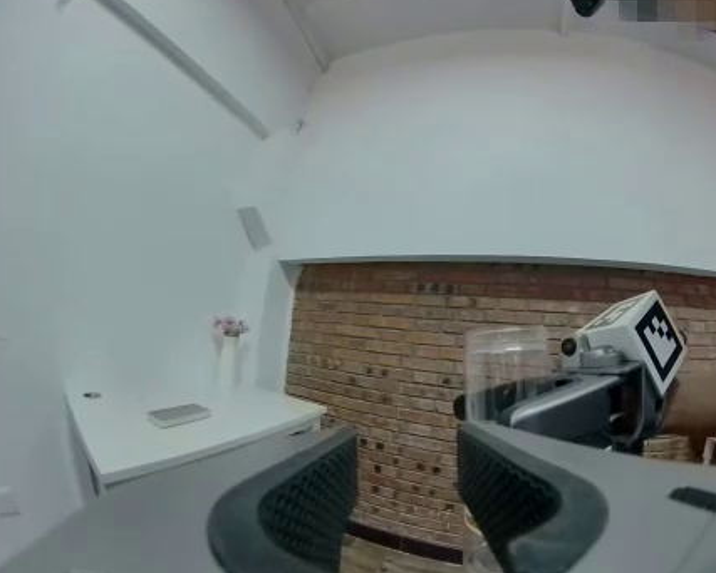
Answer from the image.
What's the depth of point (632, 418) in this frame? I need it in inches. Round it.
About 4 in from the camera.
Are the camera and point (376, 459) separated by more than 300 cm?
No
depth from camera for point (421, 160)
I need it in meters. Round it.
Around 1.12 m.
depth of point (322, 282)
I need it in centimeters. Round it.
Estimated at 139 cm.
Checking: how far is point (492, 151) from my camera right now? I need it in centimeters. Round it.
Estimated at 97 cm.
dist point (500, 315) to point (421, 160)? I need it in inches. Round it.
Close to 32 in.
